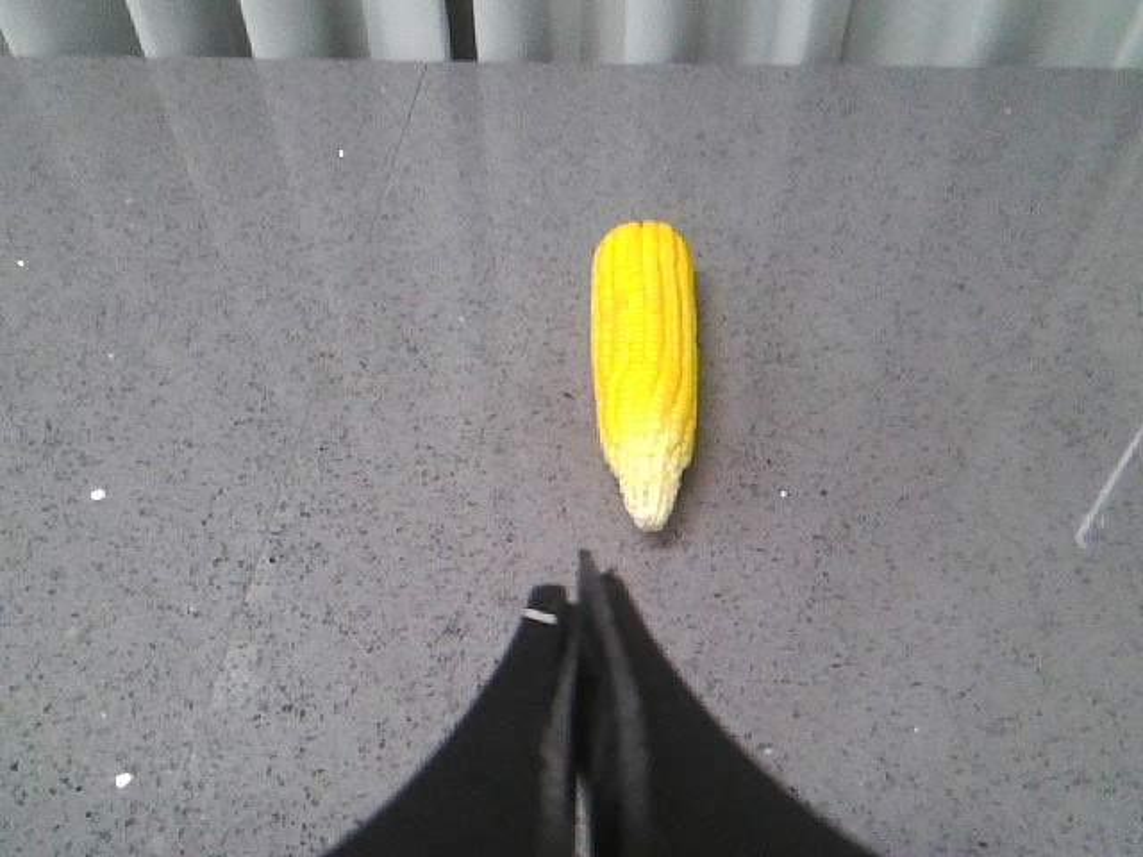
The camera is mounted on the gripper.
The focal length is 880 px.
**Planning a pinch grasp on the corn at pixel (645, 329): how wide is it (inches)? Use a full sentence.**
The corn at pixel (645, 329) is roughly 1.7 inches across.

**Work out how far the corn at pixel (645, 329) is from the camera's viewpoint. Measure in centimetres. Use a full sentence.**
In this image, the depth of the corn at pixel (645, 329) is roughly 39.0 centimetres.

